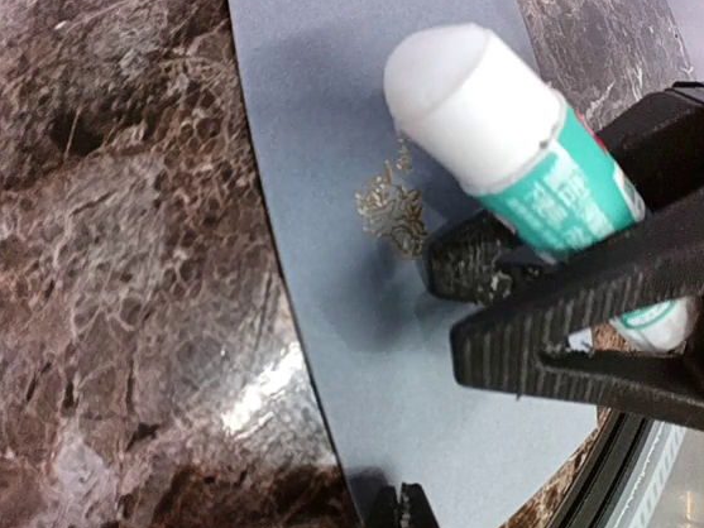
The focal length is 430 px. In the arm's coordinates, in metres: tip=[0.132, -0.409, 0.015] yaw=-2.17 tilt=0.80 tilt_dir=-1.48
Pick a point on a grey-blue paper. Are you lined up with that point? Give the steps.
Grey-blue paper: pixel (316, 30)
Going straight down, the gripper lands at: (391, 496)
Gap right in the picture ≈ -0.020 m
Gap up in the picture ≈ 0.110 m
Picture right, in the arm's axes = (cos(yaw), sin(yaw)) = (cos(-2.17), sin(-2.17)) = (-0.564, -0.826)
Picture up, in the arm's axes = (-sin(yaw), cos(yaw)) = (0.826, -0.564)
Move = gap right × picture right + gap up × picture up = -0.020 × (-0.564, -0.826) + 0.110 × (0.826, -0.564) = (0.102, -0.046) m
Goal = tip + move = (0.132, -0.409) + (0.102, -0.046) = (0.234, -0.455) m
Length of the move = √(0.102² + (-0.046)²) = 0.112 m
Lined up (within 0.02 m)? 0.112 ≥ 0.02, so no
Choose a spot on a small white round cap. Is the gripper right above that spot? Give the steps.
Small white round cap: pixel (465, 99)
Going straight down, the gripper lands at: (391, 496)
Gap right in the picture ≈ -0.018 m, ignoring height (the point only appears right of the landing spot because of the viewpoint)
Gap up in the picture ≈ 0.075 m
Picture right, in the arm's axes = (cos(yaw), sin(yaw)) = (cos(-2.17), sin(-2.17)) = (-0.564, -0.826)
Picture up, in the arm's axes = (-sin(yaw), cos(yaw)) = (0.826, -0.564)
Move = gap right × picture right + gap up × picture up = -0.018 × (-0.564, -0.826) + 0.075 × (0.826, -0.564) = (0.072, -0.027) m
Goal = tip + move = (0.132, -0.409) + (0.072, -0.027) = (0.204, -0.436) m
Length of the move = √(0.072² + (-0.027)²) = 0.077 m
Lined up (within 0.02 m)? 0.077 ≥ 0.02, so no
